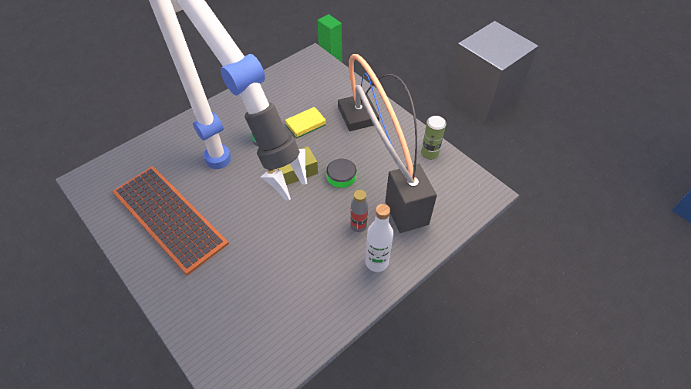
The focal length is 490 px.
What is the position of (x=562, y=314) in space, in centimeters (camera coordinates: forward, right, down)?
(206.4, 91.4, 50.5)

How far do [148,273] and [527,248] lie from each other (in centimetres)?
168.2

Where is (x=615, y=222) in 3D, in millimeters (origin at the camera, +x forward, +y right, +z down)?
(2338, 1290, 134)

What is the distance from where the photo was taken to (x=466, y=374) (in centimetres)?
191.5

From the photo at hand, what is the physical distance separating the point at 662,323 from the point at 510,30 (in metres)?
1.575

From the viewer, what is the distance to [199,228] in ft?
4.205

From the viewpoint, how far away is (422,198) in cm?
119.1

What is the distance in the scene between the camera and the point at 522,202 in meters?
2.405

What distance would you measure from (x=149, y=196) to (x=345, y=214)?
1.770 ft

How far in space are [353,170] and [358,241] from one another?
210 millimetres

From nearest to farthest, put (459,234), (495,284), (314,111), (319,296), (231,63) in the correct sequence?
(231,63), (319,296), (459,234), (314,111), (495,284)

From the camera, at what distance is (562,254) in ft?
7.333

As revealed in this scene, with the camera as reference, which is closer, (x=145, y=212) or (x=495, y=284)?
(x=145, y=212)

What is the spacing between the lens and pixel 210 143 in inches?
53.06

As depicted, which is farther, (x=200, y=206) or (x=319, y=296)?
(x=200, y=206)

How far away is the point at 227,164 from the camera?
141.8 cm

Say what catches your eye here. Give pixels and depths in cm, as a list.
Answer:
- bottle (379, 240): 110.9 cm
- sponge (305, 122): 149.7 cm
- can (341, 173): 136.7 cm

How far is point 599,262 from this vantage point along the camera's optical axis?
7.258 ft
